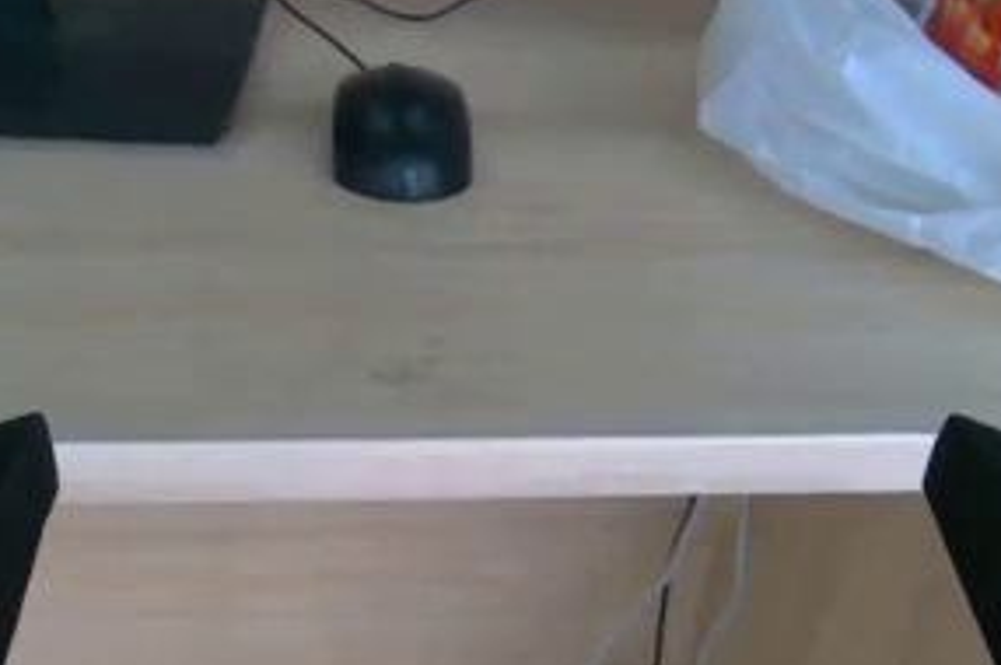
the mouse seen at (404, 110) width across = 4.8 centimeters
the mouse seen at (404, 110) depth estimate = 39.4 centimeters
